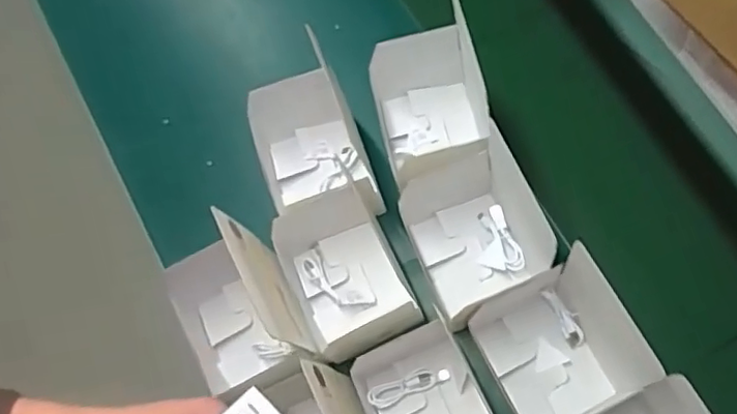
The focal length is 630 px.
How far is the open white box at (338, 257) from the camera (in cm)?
69.7
